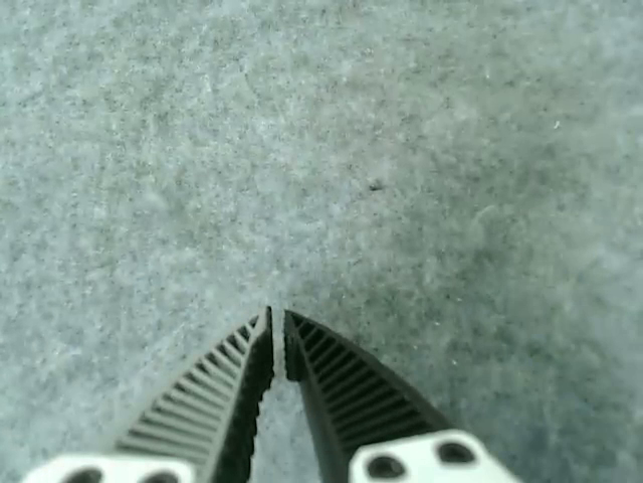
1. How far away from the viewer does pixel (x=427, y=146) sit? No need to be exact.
around 0.15 meters
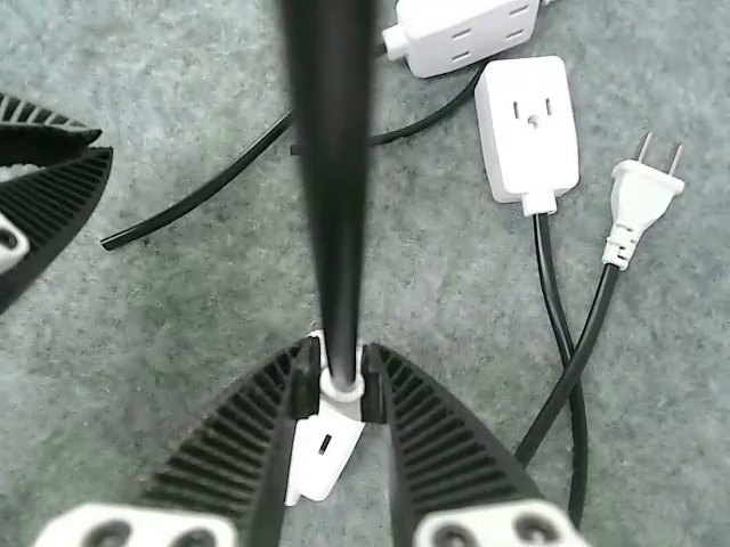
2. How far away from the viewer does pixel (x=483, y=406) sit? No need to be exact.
around 0.20 meters
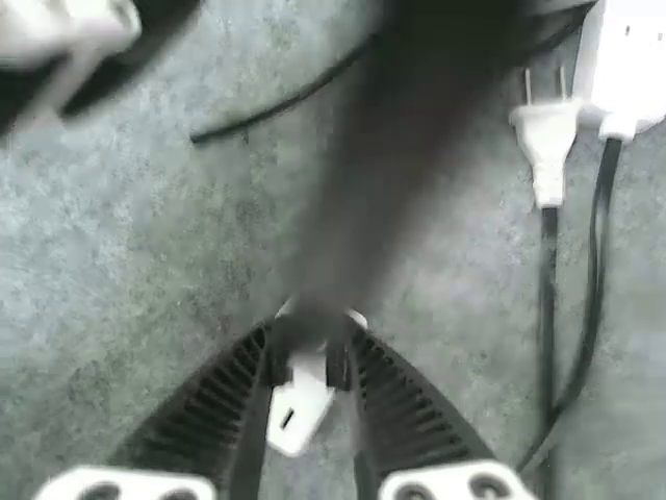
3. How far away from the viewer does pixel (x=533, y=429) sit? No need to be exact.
around 0.17 meters
